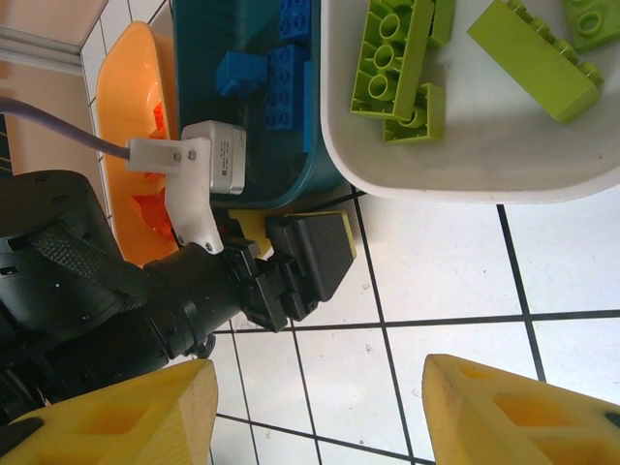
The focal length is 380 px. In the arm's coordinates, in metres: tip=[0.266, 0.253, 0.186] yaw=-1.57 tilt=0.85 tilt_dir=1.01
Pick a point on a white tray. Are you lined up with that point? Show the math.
White tray: at (505, 152)
Going straight down, the gripper lands at: (528, 280)
Offset right in the picture ~ -0.012 m
Offset up in the picture ~ 0.073 m
Picture right, in the arm's axes = (cos(yaw), sin(yaw)) = (cos(-1.57), sin(-1.57)) = (0.001, -1.000)
Picture up, in the arm's axes = (-sin(yaw), cos(yaw)) = (1.000, 0.001)
Move = offset right * picture right + offset up * picture up = -0.012 * (0.001, -1.000) + 0.073 * (1.000, 0.001) = (0.073, 0.012) m
New position = tip + move = (0.266, 0.253) + (0.073, 0.012) = (0.339, 0.265) m
Length of the move = sqrt(0.073**2 + 0.012**2) = 0.074 m
Lined up (within 0.02 m)? 0.074 >= 0.02, so no
